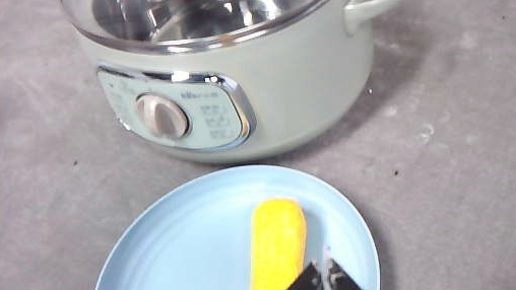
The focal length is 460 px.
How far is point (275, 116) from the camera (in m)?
0.350
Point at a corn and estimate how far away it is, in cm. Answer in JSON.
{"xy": [278, 220], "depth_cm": 33.1}
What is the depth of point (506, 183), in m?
0.366
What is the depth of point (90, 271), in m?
0.363
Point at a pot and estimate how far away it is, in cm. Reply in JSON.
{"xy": [229, 49], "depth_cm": 30.1}
